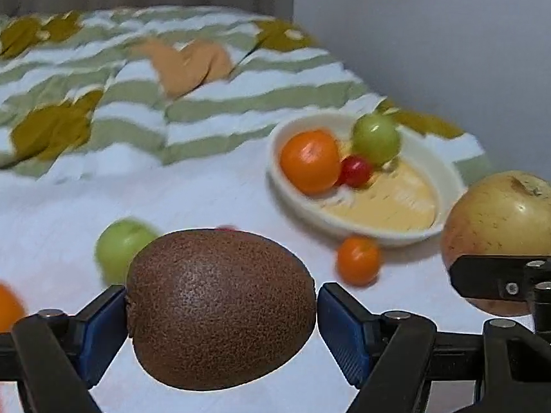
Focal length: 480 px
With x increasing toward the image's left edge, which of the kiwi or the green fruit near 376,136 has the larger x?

The kiwi.

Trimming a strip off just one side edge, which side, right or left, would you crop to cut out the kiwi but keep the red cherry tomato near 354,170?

Left.

